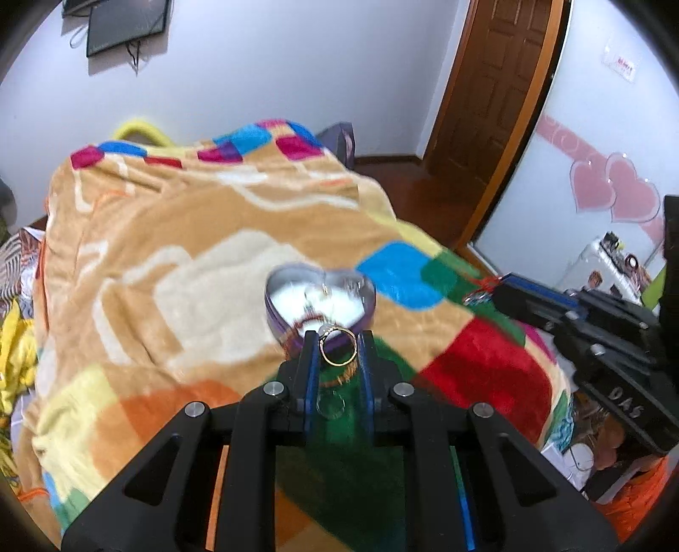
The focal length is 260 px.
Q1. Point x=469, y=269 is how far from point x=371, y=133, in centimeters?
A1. 166.3

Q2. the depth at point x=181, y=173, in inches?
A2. 17.8

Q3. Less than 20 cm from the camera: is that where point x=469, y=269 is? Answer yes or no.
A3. No

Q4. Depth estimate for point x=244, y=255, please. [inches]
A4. 11.2

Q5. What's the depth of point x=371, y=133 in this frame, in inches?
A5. 65.9

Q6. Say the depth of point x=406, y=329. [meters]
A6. 0.241

